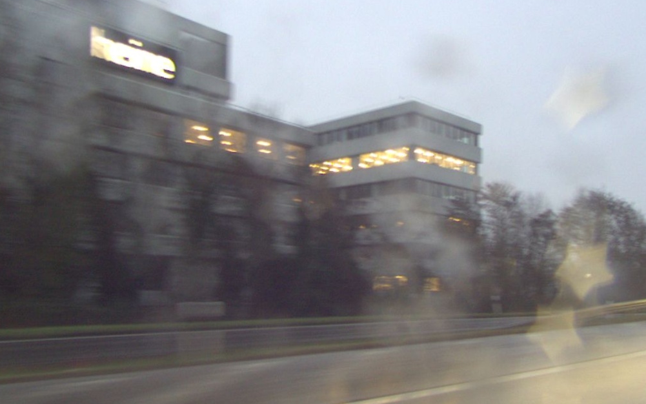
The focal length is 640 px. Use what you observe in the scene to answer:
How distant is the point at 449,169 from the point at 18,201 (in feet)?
172

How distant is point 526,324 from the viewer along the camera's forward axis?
55.2 ft

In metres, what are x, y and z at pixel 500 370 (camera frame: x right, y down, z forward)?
(2.65, 2.42, 9.48)

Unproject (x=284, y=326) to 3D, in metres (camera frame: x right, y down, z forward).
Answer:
(-1.44, 4.45, 23.49)

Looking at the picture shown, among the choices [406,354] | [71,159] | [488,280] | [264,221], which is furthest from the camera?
[488,280]

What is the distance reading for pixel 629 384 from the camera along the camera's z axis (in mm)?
8306

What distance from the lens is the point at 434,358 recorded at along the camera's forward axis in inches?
414

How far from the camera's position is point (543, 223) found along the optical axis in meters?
56.2

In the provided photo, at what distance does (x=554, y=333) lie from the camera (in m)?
15.4

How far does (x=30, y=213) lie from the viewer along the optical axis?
24458mm

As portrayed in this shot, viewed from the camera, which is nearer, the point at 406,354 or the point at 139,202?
the point at 406,354

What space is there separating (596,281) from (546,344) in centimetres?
5057

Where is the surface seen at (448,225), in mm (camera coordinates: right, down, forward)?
(9111, 1711, 47126)

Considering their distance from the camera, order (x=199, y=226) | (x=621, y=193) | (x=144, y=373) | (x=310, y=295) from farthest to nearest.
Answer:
1. (x=621, y=193)
2. (x=310, y=295)
3. (x=199, y=226)
4. (x=144, y=373)

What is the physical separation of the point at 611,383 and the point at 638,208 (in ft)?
205

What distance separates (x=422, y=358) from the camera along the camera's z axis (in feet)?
35.4

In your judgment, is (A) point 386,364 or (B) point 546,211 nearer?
(A) point 386,364

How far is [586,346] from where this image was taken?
12.7m

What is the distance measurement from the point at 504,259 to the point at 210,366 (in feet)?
153

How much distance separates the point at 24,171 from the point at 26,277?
4297mm

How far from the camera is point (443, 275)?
4569cm

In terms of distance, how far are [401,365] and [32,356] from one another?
8535mm

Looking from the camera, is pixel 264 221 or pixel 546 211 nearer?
pixel 264 221
